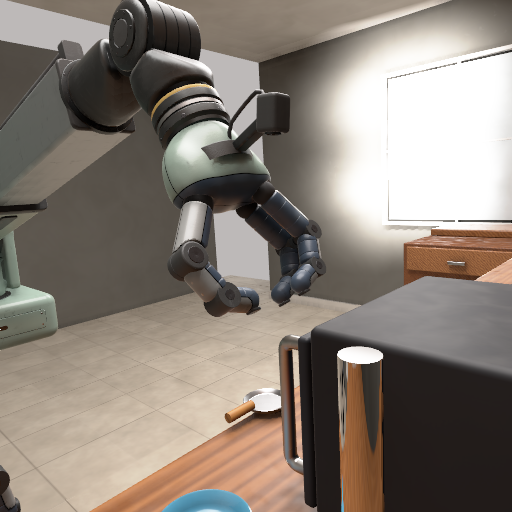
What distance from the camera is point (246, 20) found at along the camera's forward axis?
338.3cm

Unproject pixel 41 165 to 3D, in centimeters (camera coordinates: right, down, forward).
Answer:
(-23.9, -10.1, 48.3)

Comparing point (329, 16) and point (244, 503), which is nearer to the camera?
point (244, 503)

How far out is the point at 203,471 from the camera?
0.555 metres

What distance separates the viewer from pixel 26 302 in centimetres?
81.8

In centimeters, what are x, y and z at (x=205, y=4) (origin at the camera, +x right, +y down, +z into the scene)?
(-35.6, -177.4, 305.0)

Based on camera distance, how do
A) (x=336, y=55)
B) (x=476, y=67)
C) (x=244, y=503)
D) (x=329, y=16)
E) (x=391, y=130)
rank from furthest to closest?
(x=336, y=55) > (x=391, y=130) > (x=329, y=16) > (x=476, y=67) > (x=244, y=503)

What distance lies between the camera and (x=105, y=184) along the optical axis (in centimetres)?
447.7

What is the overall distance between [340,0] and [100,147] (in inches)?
127.57

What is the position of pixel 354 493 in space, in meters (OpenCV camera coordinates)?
(0.044, 0.107, 0.194)

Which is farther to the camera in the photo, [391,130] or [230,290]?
[391,130]

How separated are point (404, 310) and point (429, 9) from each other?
3.673 meters

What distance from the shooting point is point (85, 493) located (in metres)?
1.858

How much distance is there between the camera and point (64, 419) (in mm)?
2490

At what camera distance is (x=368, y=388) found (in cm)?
18.4

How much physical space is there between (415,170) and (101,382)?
2.903 m

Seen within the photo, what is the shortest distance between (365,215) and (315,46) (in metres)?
1.658

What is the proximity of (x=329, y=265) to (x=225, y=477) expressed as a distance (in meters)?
3.866

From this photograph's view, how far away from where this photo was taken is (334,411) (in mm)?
411

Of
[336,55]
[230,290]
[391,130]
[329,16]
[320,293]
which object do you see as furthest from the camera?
[320,293]

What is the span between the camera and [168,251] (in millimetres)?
5107

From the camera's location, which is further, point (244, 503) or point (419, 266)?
point (419, 266)

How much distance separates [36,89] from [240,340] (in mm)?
3299
